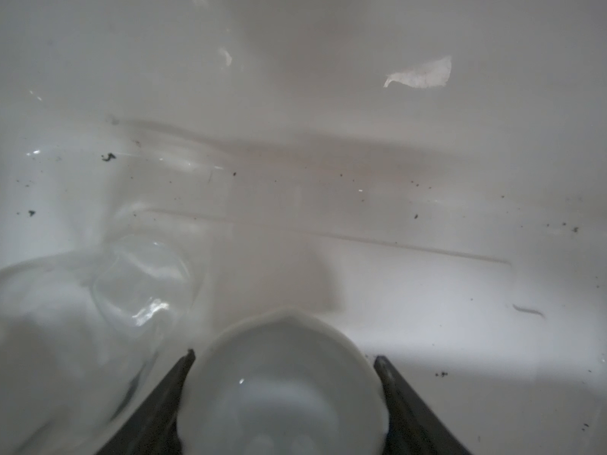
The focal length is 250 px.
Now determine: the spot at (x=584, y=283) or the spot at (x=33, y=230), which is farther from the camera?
The spot at (x=584, y=283).

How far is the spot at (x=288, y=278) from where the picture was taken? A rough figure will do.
Approximately 11 cm.

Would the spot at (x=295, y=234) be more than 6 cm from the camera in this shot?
Yes.

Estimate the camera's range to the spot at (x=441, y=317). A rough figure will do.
Approximately 12 cm.

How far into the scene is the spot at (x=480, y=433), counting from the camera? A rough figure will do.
Approximately 13 cm.

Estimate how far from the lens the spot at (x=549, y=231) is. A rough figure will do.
Approximately 13 cm.

